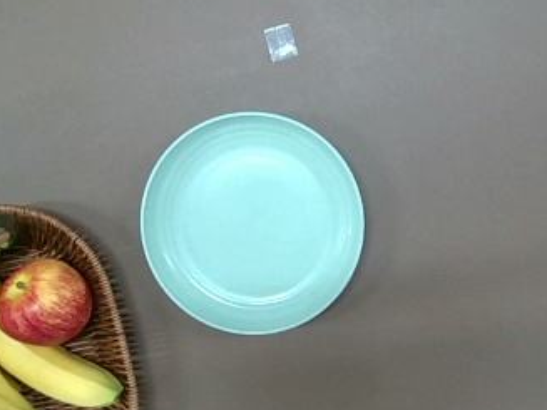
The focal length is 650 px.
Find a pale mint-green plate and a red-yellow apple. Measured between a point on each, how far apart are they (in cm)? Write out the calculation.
Pale mint-green plate: pixel (253, 225), depth ≈ 59.1 cm
Red-yellow apple: pixel (40, 300), depth ≈ 54.3 cm
Difference in the image plane ≈ 18.5 cm
Depth difference = 59.1 − 54.3 = 4.8 cm
Total distance = √(difference in the image plane² + depth difference²) = √(18.5² + 4.8²) = 19.1 cm
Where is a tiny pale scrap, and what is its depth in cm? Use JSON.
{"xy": [280, 44], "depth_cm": 58.1}
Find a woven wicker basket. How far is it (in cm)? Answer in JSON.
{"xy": [119, 372], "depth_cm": 59.4}
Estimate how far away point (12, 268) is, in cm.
59.6
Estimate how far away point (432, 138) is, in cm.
58.0
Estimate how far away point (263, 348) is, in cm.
60.5
